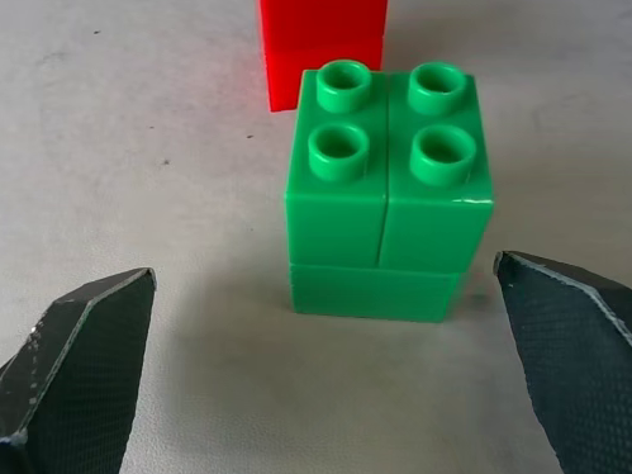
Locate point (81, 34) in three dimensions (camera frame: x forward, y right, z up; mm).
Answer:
(162, -78, 68)

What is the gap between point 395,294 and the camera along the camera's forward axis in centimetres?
9.7

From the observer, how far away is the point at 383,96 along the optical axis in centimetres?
9.2

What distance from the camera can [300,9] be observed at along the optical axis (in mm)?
124

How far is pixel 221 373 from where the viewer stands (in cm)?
9.3

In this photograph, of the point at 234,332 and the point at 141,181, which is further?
the point at 141,181

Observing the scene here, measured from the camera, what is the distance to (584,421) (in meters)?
0.073

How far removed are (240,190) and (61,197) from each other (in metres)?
0.045

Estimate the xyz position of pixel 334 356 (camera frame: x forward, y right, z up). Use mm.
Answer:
(95, 4, -23)

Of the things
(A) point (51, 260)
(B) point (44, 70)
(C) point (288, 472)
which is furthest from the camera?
(B) point (44, 70)

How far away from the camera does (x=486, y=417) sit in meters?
0.087

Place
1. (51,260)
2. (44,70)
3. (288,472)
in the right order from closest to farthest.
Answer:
1. (288,472)
2. (51,260)
3. (44,70)

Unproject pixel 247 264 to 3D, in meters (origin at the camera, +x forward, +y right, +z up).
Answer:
(0.108, -0.015, -0.006)

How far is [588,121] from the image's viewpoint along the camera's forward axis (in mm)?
132

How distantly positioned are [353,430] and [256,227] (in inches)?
1.95

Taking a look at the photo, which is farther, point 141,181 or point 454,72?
point 141,181

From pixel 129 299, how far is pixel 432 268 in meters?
0.053

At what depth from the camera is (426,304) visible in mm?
98

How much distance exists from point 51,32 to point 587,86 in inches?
6.58

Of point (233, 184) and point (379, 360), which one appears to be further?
point (233, 184)

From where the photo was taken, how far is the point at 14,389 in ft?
0.187

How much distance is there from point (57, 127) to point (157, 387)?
8.6 centimetres

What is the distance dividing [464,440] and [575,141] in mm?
82
